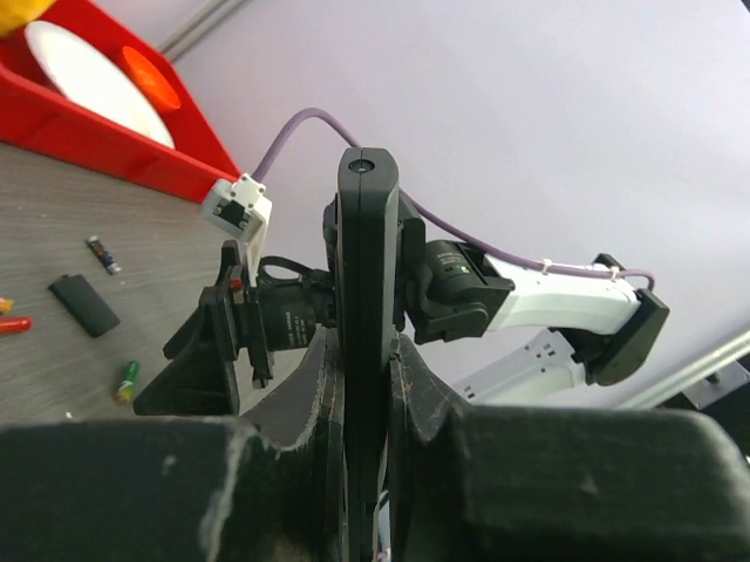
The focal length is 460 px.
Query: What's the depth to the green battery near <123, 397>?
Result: 36.8 centimetres
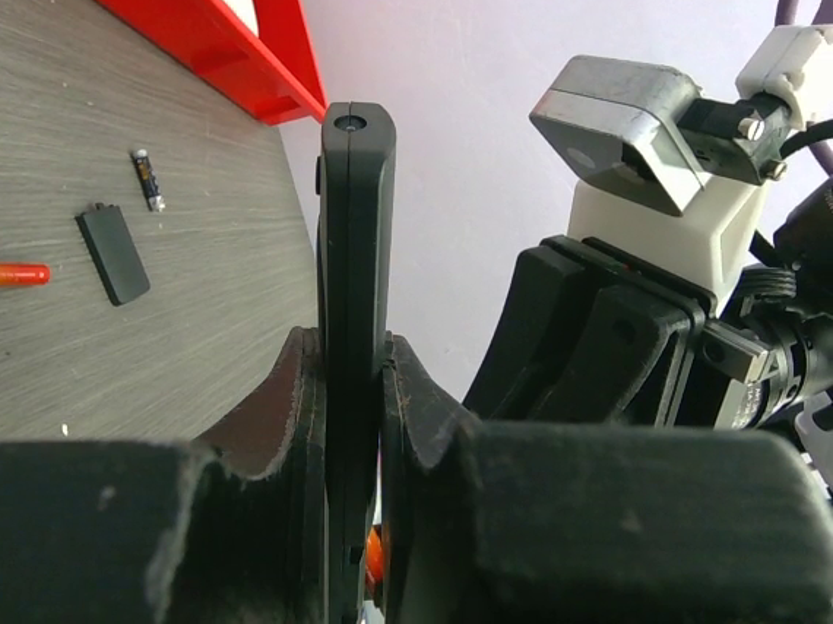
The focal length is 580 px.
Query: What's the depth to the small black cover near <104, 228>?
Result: 33.3 centimetres
